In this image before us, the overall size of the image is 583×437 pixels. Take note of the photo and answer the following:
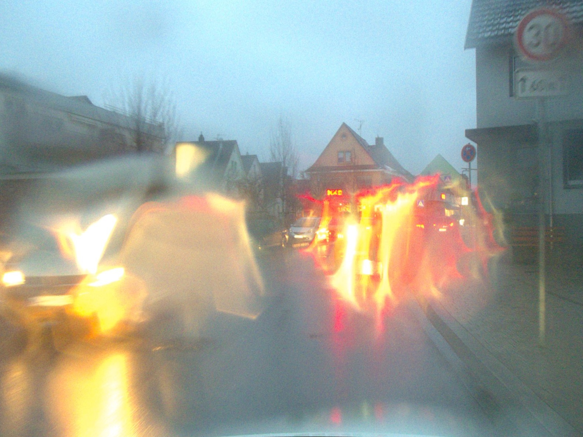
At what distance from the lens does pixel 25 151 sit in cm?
4074

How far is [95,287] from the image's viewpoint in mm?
8103

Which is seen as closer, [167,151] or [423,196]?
[167,151]

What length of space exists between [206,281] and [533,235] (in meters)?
9.99

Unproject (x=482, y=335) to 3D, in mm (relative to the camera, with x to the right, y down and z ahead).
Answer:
(2401, 1409, 7330)

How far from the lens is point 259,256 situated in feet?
87.9

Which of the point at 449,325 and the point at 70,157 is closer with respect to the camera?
the point at 449,325

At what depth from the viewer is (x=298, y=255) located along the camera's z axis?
3443 cm

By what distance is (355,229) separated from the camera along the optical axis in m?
17.6

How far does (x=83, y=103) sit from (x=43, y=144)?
7.29 metres

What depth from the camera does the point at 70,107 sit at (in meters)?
44.8

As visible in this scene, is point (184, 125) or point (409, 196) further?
point (409, 196)

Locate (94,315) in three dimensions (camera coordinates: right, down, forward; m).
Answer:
(-2.66, 1.25, 8.05)

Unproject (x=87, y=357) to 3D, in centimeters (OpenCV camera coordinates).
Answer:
(-261, 171, 766)

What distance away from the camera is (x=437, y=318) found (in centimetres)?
875

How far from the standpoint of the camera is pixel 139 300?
8591 millimetres

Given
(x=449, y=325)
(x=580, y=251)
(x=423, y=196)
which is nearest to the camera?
(x=449, y=325)

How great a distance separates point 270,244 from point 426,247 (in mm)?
8281

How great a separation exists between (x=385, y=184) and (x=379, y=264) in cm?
5771

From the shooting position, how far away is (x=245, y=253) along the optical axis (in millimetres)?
26778

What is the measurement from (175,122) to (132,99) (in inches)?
60.5

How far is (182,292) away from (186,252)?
76cm

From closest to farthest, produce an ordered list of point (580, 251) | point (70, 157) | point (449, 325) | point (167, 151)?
point (449, 325)
point (580, 251)
point (167, 151)
point (70, 157)
